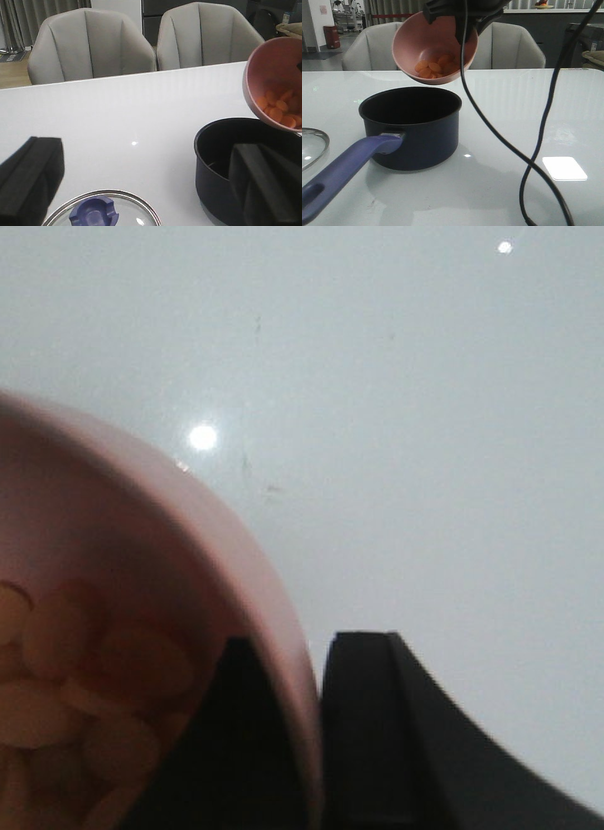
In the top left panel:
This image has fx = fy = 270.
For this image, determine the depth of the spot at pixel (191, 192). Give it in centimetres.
44.7 cm
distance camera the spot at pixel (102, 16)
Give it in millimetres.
1089 mm
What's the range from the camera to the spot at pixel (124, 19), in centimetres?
110.2 cm
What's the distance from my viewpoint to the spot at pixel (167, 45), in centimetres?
110.9 cm
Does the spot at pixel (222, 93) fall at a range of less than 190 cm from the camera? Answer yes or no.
yes
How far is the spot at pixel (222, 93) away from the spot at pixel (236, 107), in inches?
3.2 in
